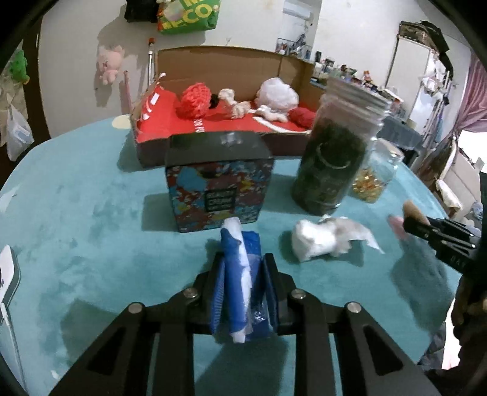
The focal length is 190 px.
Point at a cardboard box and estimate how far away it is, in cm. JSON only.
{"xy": [217, 174], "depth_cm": 10.9}
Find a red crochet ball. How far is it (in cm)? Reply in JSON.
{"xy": [195, 100], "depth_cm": 25.9}
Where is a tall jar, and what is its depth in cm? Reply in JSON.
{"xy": [350, 114], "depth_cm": 10.5}
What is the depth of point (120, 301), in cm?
9.7
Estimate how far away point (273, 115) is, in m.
0.312
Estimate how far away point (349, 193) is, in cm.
21.0
